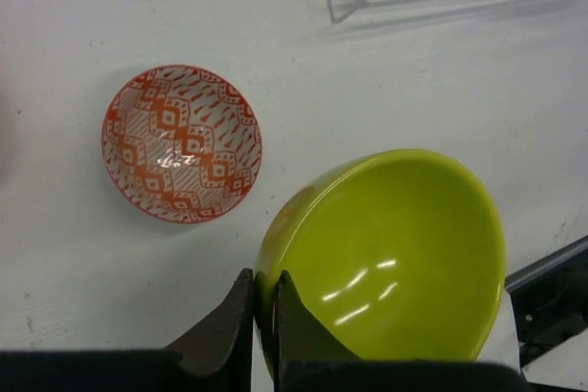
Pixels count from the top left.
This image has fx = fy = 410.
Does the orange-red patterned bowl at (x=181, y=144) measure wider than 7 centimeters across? Yes
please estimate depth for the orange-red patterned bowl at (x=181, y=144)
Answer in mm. 343 millimeters
